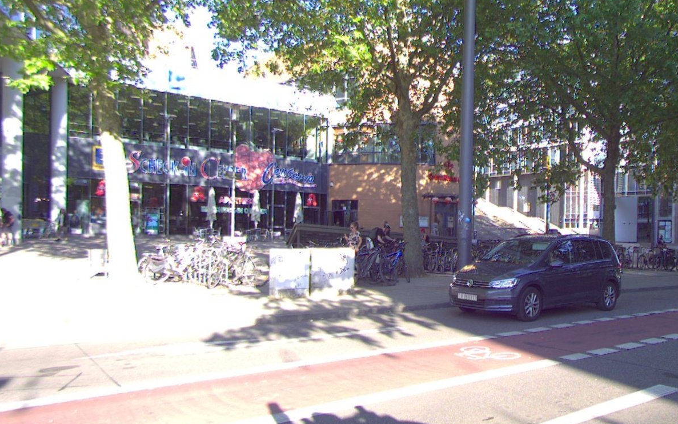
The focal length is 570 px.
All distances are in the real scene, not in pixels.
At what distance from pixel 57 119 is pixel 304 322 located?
32095 millimetres

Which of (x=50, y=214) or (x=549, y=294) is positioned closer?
(x=549, y=294)

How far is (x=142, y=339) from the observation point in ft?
27.3

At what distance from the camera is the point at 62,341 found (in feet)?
27.2

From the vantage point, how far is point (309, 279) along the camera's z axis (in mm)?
12505

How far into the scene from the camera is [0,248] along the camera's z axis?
26.2m

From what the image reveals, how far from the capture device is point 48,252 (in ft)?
82.3

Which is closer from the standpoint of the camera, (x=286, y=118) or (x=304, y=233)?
(x=304, y=233)

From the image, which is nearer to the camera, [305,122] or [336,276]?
[336,276]

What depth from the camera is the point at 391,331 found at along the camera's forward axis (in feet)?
29.7

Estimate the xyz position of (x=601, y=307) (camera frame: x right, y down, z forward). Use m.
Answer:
(5.74, 2.01, 11.72)

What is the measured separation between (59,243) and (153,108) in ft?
65.9

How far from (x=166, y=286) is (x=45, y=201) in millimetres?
26654

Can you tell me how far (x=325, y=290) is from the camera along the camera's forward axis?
12706mm

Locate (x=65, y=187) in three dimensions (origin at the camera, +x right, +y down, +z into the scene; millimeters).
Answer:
(-16831, -1410, 37940)

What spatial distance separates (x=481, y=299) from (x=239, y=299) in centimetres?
479

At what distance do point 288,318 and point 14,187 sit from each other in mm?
24018

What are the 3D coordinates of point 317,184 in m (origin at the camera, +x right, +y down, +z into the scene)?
(-1.63, -2.12, 46.80)

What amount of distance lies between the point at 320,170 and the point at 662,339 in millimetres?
39805

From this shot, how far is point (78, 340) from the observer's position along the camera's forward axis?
8.17 metres

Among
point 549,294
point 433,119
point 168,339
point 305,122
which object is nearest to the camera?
point 168,339

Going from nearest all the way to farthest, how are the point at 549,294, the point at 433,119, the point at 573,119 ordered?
1. the point at 549,294
2. the point at 433,119
3. the point at 573,119

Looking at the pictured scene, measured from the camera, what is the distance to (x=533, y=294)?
33.2 ft
